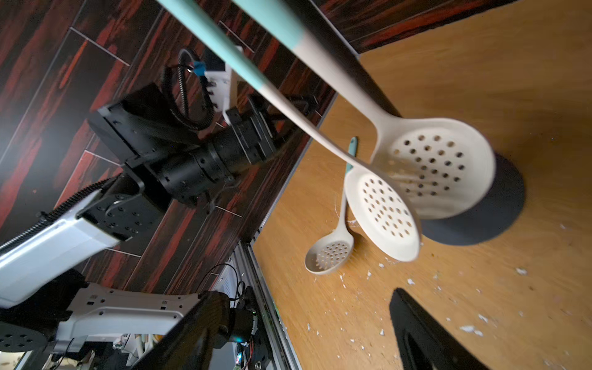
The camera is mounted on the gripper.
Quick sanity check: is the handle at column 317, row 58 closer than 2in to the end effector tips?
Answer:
no
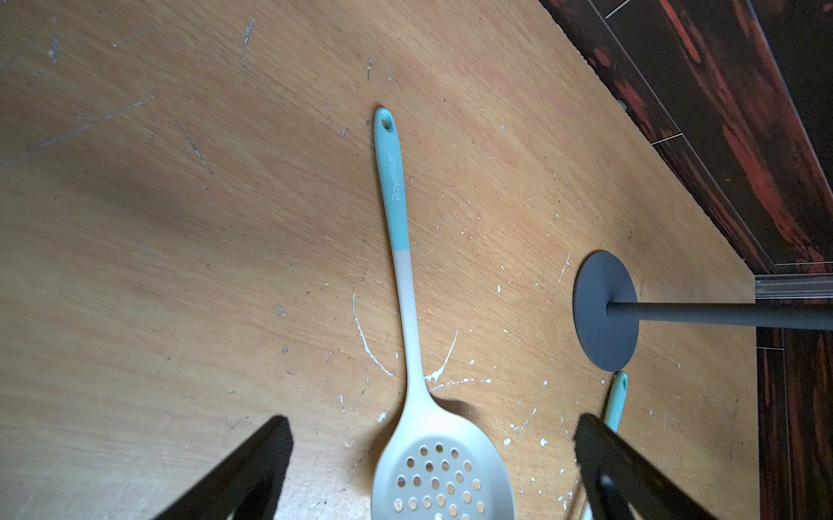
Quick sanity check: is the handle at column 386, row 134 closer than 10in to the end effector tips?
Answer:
yes
